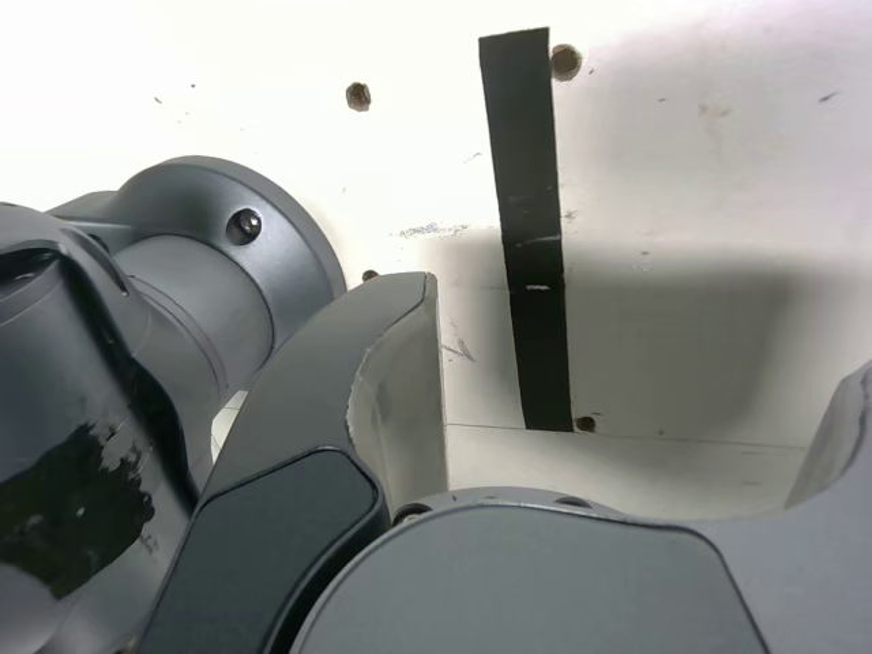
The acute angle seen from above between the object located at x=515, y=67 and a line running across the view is 80 degrees.
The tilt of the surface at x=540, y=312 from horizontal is 0 degrees.
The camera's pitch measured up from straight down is 37 degrees.
